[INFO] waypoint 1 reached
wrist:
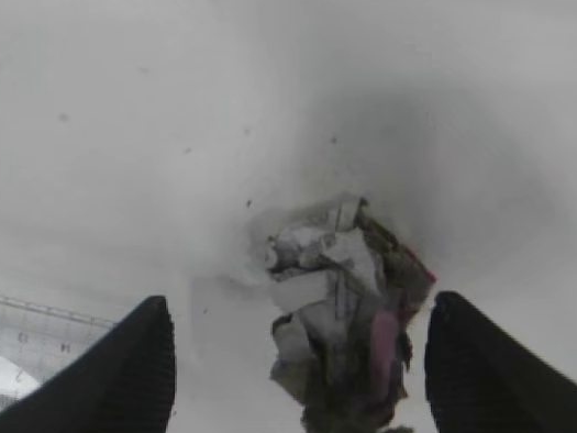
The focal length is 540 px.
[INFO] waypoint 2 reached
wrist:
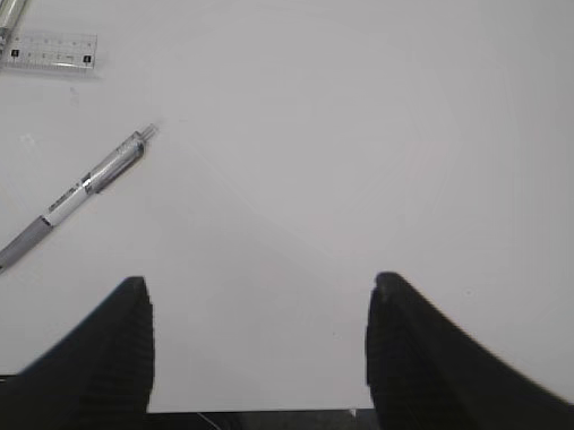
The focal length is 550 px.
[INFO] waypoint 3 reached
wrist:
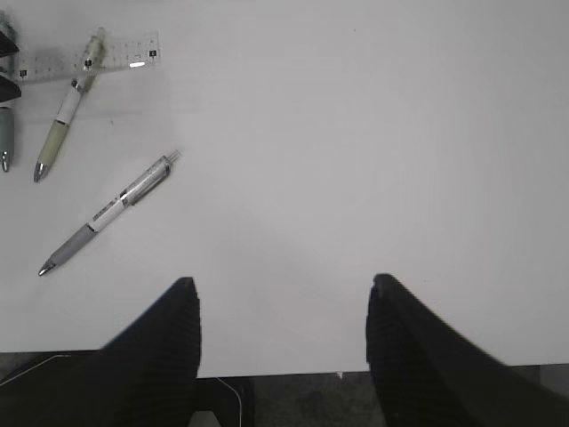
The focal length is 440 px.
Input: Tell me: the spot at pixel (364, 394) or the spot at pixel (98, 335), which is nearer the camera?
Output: The spot at pixel (98, 335)
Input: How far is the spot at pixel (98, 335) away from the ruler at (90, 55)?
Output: Approx. 0.25 m
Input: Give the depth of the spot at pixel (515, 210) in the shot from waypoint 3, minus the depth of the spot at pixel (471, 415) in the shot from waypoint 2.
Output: 0.33 m
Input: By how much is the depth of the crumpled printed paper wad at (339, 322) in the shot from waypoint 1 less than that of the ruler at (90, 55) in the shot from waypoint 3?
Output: 0.29 m
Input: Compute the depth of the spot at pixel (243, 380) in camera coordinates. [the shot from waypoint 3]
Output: Approx. 1.07 m
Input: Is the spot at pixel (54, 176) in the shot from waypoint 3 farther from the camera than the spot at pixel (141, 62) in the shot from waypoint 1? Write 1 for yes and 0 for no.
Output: 1
